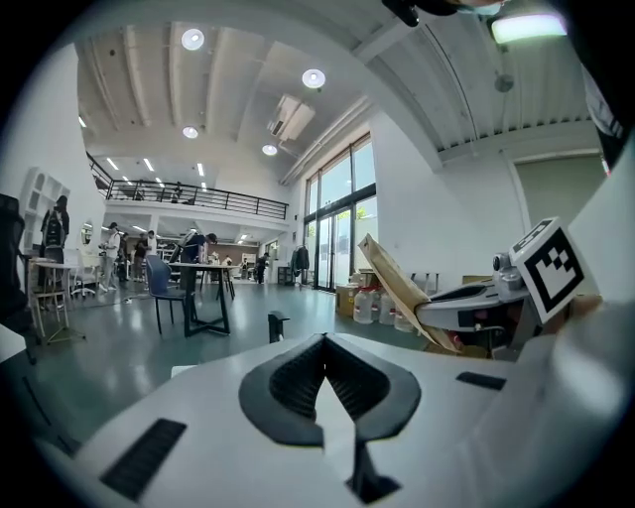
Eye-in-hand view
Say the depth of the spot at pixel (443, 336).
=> Approximately 0.14 m.
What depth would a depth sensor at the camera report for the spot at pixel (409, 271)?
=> Approximately 2.25 m.
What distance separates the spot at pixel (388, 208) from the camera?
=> Approximately 2.59 m.
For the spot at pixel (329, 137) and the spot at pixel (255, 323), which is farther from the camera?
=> The spot at pixel (329, 137).
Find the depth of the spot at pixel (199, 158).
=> Approximately 4.33 m.
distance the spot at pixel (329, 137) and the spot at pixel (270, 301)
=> Approximately 4.78 m.
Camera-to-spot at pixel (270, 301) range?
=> Approximately 3.08 m.
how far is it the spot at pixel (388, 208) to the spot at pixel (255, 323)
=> Approximately 2.89 m.
